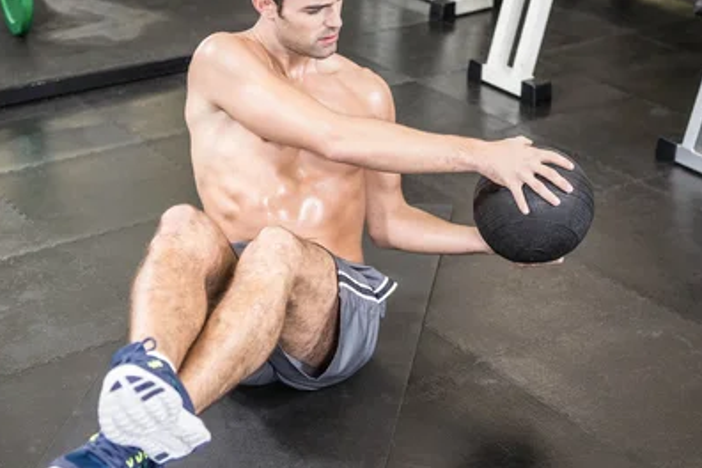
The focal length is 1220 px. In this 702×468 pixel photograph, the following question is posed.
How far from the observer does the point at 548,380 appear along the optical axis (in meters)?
2.73

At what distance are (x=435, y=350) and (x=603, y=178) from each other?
1.24 metres

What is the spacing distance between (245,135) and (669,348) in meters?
1.20

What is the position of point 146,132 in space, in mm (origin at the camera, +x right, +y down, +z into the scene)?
(-684, -340, 4076)

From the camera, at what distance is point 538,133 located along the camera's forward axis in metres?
4.20

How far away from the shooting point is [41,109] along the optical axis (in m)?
4.23

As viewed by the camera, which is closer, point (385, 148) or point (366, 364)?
point (385, 148)

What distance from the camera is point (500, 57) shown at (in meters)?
4.55

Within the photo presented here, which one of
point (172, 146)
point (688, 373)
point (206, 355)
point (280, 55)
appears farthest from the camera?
point (172, 146)

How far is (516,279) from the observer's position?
3.19 meters

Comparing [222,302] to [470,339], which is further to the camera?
[470,339]

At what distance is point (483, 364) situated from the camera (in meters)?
2.78

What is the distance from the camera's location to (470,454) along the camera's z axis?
7.99ft

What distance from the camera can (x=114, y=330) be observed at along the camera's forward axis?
2868mm

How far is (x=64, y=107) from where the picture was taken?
4251 mm

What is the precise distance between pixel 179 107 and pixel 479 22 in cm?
159

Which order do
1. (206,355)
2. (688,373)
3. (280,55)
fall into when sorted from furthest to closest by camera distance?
(688,373) → (280,55) → (206,355)

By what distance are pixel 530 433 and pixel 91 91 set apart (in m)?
2.46

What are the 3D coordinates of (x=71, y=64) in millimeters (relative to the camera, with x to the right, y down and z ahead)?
(-1009, -611, 4409)

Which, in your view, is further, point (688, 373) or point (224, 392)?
point (688, 373)

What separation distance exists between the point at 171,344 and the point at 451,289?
135 centimetres

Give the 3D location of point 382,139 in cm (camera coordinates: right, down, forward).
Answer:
(5, -16, 208)

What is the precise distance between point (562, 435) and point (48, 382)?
1.11 meters
